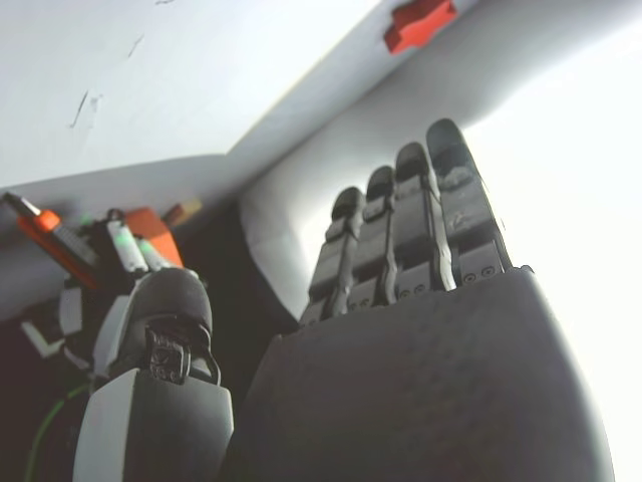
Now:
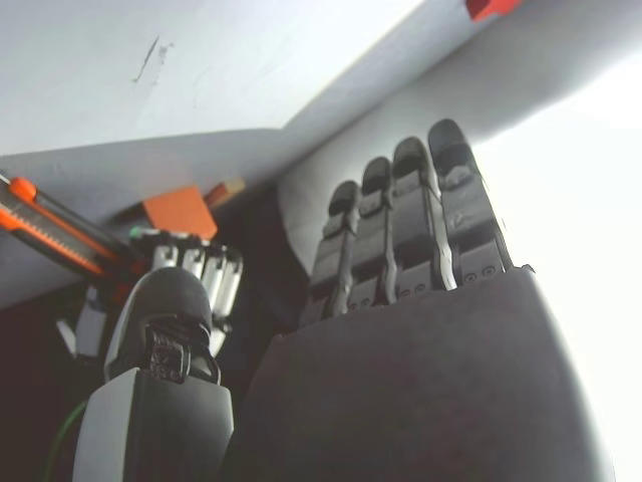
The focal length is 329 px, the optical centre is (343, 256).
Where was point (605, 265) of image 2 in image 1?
[534, 264]
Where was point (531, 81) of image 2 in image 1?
[454, 103]
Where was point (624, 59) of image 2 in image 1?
[529, 82]
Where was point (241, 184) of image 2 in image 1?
[198, 204]
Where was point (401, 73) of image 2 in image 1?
[338, 99]
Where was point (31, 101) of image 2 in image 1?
out of view
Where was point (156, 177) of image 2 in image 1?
[108, 203]
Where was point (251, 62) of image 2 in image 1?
[181, 103]
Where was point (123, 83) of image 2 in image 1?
[61, 129]
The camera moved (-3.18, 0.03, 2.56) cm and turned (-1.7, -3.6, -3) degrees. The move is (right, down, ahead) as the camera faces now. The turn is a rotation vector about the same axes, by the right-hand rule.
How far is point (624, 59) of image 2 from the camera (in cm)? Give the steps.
In image 1: (529, 82)
Lens distortion: too large to triangulate
Depth by eye: about 27.1 cm
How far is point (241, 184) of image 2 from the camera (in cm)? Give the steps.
In image 1: (198, 204)
Lens distortion: small
With the camera's turn undone = (198, 204) rotated by (1.7, 3.6, 3) degrees = (224, 189)
Shift in x = 224 - 241 = -17 px
Pixels from centre = 224 - 343 = -119 px
Depth = (focal length * move right - pixels from centre * move ahead) / shift = (329 * (-3.18) - (-119) * 2.56) / (-17) = (-1046.22 - (-304.64)) / (-17) = -741.58 / (-17) = 43.6 cm
